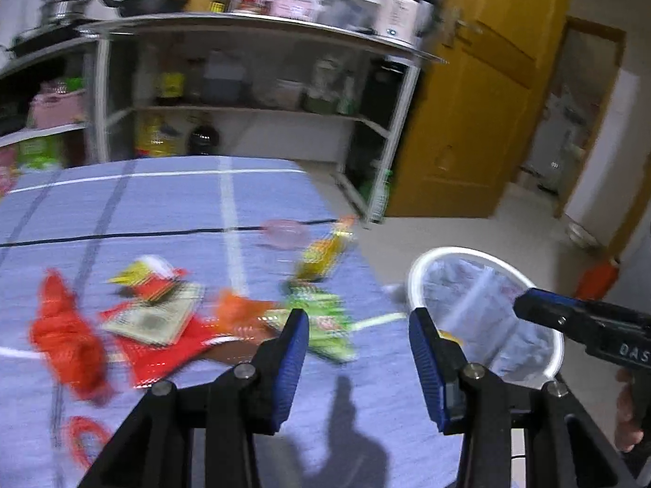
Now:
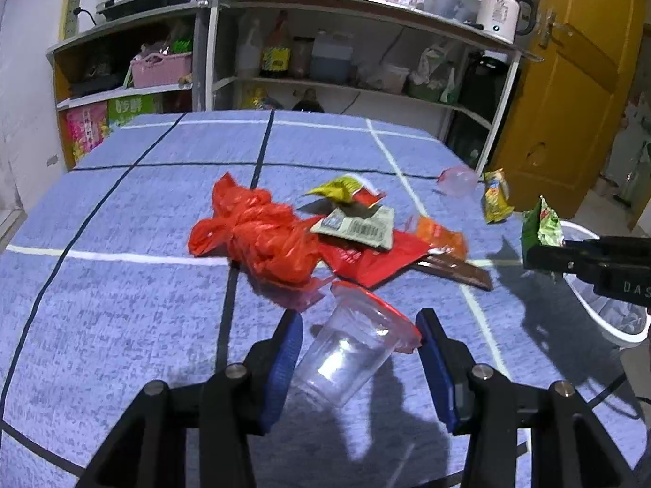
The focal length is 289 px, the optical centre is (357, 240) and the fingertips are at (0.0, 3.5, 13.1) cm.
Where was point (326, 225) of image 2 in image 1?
[117, 320]
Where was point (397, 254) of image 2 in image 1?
[184, 346]
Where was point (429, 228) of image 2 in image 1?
[230, 305]
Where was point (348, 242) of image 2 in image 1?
[131, 339]
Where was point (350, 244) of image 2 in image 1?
[137, 339]
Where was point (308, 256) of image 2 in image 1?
[85, 366]
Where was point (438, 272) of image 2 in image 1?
[226, 361]
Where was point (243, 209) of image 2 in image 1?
[43, 319]
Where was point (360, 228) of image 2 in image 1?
[148, 321]
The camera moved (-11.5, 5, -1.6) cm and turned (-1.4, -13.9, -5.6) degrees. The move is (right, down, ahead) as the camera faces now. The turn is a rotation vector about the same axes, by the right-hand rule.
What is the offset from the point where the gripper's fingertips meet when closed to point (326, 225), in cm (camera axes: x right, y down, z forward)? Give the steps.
Match in image 1: (117, 320)
Lens distortion: too large to triangulate
Depth by eye ≈ 20.6 cm
Right of the camera = (x - centre x) × depth / focal length = (326 - 357) × 20.6 / 289 = -2.2 cm
Down from the camera = (y - centre y) × depth / focal length = (225 - 240) × 20.6 / 289 = -1.1 cm
Offset = (right, down, depth) - fingertips = (-2.2, -1.1, 20.6) - (0.0, 3.5, 13.1) = (-2.2, -4.6, 7.5) cm
Between the fingers? no
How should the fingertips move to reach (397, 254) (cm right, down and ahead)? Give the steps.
Match in image 1: (184, 346)
Lens distortion: too large to triangulate
Depth by eye ≈ 19.9 cm
Right of the camera = (x - centre x) × depth / focal length = (397 - 357) × 19.9 / 289 = 2.8 cm
Down from the camera = (y - centre y) × depth / focal length = (254 - 240) × 19.9 / 289 = 1.0 cm
Offset = (right, down, depth) - fingertips = (2.8, 1.0, 19.9) - (0.0, 3.5, 13.1) = (2.8, -2.5, 6.8) cm
Between the fingers? no
